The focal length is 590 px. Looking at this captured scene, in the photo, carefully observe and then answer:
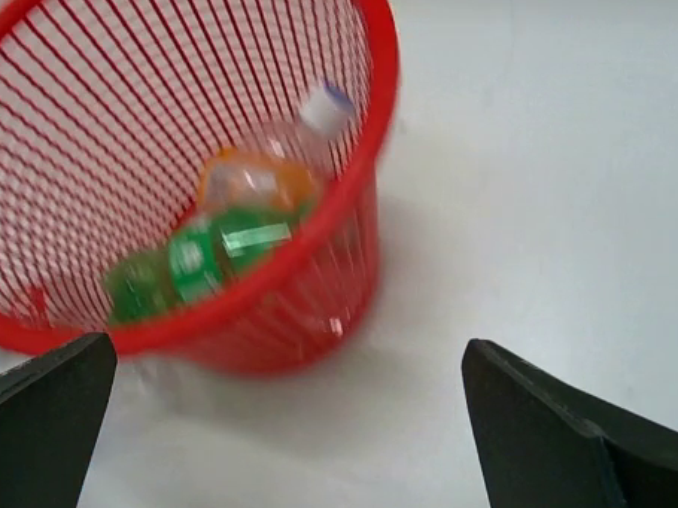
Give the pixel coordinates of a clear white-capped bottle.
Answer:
(319,115)

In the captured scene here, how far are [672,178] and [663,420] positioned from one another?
17.4 centimetres

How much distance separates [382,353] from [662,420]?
183mm

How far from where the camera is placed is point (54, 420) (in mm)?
111

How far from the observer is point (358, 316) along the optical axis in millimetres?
427

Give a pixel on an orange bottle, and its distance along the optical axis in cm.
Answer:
(260, 181), 34.9 cm

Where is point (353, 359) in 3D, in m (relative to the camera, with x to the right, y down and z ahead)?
(0.011, 0.077, 0.424)

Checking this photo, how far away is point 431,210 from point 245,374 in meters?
0.191

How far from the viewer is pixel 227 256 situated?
0.309 meters

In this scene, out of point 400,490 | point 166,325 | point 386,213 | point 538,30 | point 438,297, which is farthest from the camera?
point 538,30

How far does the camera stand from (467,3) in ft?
1.756

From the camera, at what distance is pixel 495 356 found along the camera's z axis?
0.126 metres

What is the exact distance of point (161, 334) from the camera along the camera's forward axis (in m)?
0.219

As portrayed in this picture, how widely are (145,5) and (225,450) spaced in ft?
1.020

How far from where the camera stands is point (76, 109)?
0.403 meters

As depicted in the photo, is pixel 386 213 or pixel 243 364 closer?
pixel 243 364

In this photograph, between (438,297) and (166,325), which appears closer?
(166,325)

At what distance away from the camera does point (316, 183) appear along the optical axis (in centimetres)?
35.5

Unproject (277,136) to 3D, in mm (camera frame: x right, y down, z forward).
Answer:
(-37, -71, 358)

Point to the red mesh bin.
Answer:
(15, 115)

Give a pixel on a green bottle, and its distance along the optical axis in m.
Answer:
[194,262], 0.309 m
